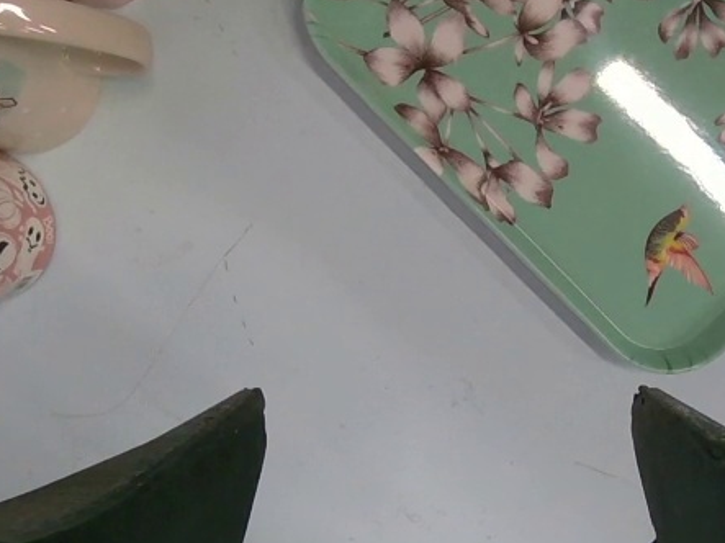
**Would the part of the green floral tray near (670,110) survive a crop that discards the left half of the image?**
Yes.

**Viewing the camera frame correctly, on which side of the gripper is the handle, right or left?**
Left.

**If someone slid the handle farther out on the gripper's same side, would it move right or left as seen by the camera?**
Left.

**To push the green floral tray near (670,110) off the farther of the photo's left and right edges, which side of it do I poke, left or right?**
Right.

